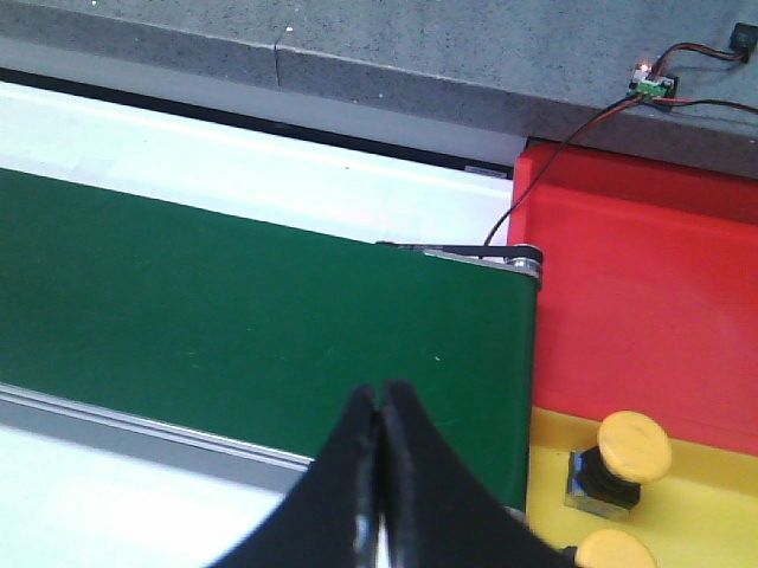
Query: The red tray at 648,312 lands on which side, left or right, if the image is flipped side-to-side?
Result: left
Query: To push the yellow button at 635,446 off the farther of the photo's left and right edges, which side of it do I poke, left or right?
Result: right
